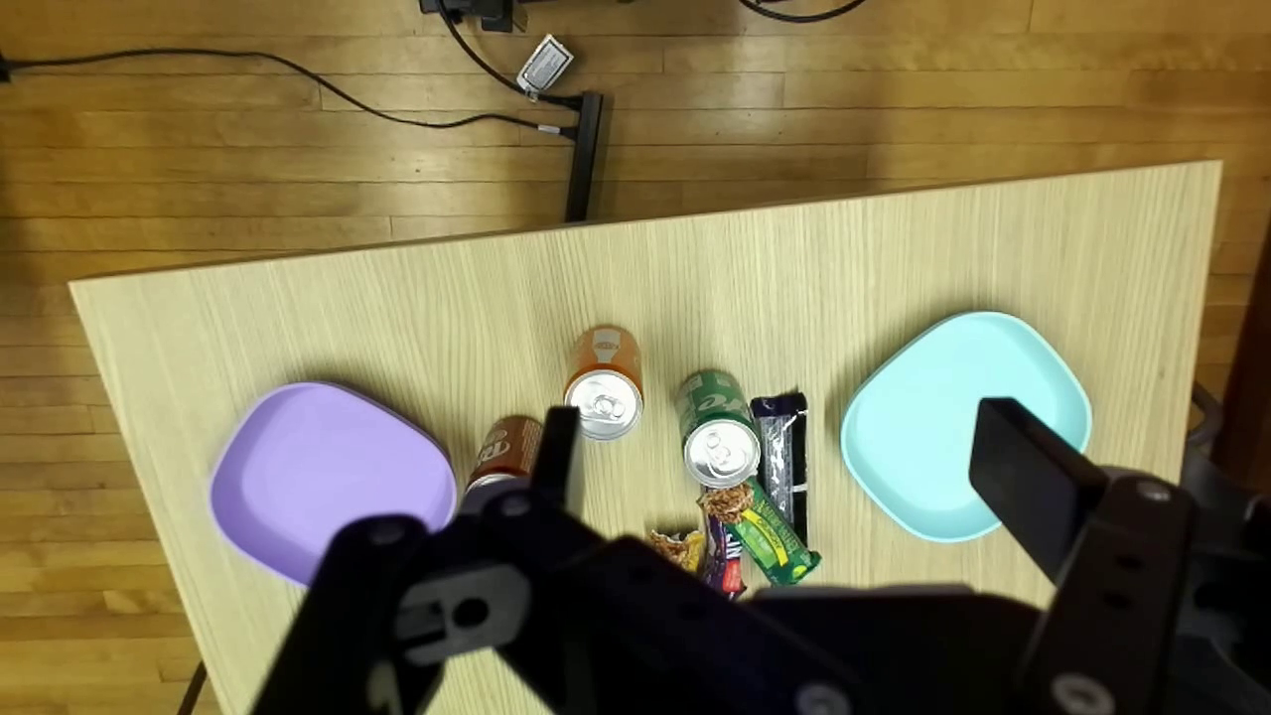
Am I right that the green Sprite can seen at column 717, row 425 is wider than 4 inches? no
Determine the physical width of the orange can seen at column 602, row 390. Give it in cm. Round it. 5 centimetres
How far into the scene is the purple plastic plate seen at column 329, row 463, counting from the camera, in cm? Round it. 62 centimetres
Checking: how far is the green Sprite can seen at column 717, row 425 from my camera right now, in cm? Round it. 51 centimetres
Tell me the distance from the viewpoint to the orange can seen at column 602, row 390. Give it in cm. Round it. 50 centimetres
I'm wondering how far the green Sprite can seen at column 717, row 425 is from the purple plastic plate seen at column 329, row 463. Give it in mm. 342 millimetres
